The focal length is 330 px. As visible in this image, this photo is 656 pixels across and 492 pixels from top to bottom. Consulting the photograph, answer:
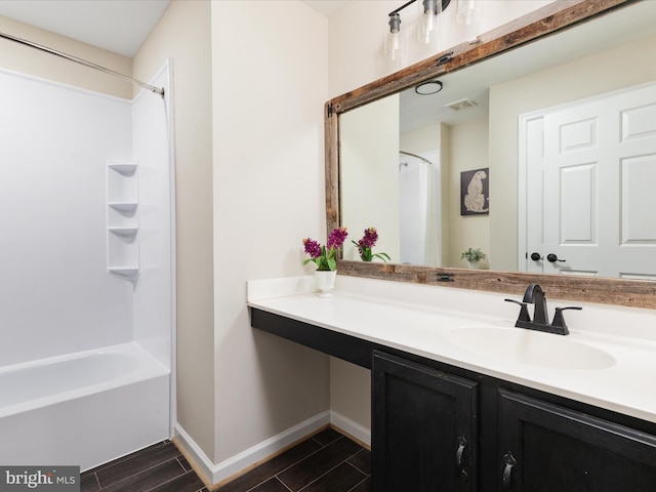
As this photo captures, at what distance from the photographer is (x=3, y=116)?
83.9 inches

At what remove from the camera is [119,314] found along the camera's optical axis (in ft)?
8.61

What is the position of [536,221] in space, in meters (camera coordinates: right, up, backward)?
(0.82, 0.09, -1.30)

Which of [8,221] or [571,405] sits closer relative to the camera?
[571,405]

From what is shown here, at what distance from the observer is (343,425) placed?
2031 mm

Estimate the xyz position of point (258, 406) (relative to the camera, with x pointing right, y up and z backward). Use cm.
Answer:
(-37, -86, -177)

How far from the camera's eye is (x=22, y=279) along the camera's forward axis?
221 centimetres

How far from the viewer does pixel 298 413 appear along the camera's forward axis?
196cm

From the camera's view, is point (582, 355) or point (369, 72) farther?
point (369, 72)

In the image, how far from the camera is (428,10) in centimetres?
150

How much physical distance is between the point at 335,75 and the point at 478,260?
1.42 m

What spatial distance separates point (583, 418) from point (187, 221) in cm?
179

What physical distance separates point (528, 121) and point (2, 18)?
3.14 metres

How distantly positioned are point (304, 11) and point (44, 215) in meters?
2.18

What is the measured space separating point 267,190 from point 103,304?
5.75ft

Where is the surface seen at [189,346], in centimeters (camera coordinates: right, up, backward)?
(-76, -56, -183)

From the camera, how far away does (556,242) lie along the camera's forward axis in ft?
4.12

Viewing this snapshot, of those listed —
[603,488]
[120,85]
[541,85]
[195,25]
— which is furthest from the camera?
[120,85]

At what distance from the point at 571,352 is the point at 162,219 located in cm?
214

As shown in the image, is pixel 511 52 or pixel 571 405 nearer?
pixel 571 405

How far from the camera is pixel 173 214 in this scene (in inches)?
76.4

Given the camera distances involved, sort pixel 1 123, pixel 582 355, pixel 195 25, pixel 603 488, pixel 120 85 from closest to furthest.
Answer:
pixel 603 488 < pixel 582 355 < pixel 195 25 < pixel 1 123 < pixel 120 85

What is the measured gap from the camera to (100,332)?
2.54 metres
